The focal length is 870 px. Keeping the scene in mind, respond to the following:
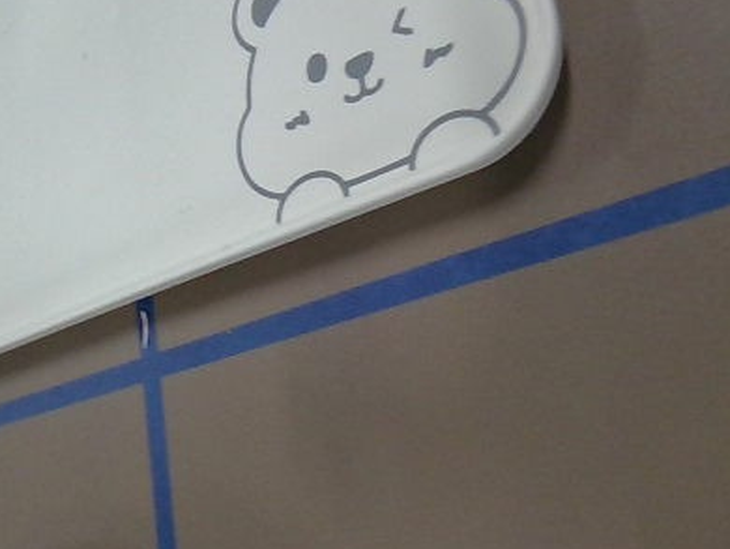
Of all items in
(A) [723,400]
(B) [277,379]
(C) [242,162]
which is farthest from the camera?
(C) [242,162]

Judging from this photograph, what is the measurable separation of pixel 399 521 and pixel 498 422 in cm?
4.6

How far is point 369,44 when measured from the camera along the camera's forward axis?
0.294 m

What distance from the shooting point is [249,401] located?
1.001 ft

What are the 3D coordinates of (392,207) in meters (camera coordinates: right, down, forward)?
(0.009, -0.022, 0.282)

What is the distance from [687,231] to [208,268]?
16.4cm

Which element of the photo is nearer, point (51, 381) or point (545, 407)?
point (545, 407)

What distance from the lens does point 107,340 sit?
1.164 feet

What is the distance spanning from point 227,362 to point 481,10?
0.487 ft

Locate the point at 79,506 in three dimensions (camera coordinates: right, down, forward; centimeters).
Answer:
(-11.8, 9.6, 35.2)

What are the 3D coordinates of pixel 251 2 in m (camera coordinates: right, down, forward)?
(-0.043, -0.102, 0.329)

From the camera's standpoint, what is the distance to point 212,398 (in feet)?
1.036

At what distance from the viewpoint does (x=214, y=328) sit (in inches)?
12.60

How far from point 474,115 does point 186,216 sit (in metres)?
0.125

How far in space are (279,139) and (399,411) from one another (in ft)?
0.355

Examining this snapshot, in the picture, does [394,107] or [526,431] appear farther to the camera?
[394,107]

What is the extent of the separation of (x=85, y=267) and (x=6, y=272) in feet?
0.193

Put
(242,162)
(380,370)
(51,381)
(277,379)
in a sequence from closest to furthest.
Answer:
(380,370), (277,379), (242,162), (51,381)

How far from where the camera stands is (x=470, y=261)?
26.2 cm

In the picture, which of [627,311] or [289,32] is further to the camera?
[289,32]

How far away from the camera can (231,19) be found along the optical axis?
0.334 metres

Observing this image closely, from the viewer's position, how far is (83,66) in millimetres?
385

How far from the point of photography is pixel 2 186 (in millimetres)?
409
